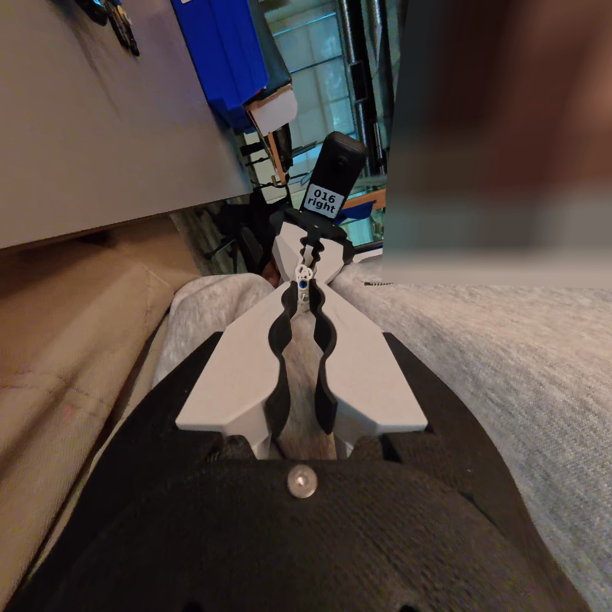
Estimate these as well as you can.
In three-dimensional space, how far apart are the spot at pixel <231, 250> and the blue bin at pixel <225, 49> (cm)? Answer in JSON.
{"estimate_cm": 233.2}
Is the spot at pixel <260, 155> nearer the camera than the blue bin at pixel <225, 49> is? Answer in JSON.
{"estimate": false}
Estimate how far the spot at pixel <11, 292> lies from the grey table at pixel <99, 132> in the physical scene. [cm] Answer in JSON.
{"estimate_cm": 9.0}
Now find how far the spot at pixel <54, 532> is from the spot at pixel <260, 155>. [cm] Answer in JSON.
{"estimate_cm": 451.3}
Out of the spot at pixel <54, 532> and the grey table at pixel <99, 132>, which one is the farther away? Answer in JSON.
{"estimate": "grey table at pixel <99, 132>"}
